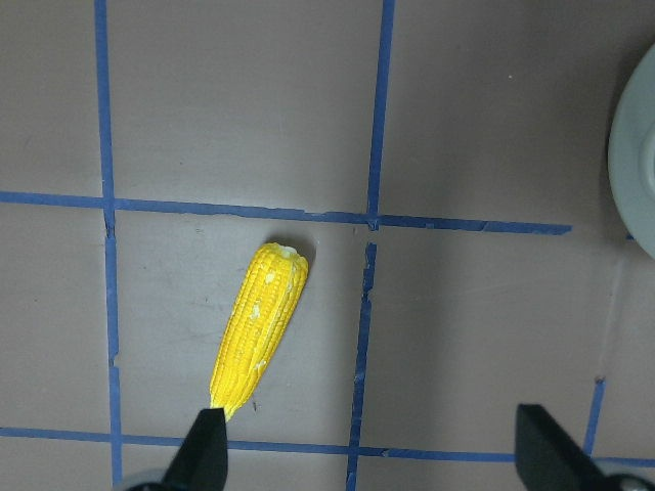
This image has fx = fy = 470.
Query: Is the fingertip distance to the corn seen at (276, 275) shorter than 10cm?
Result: Nope.
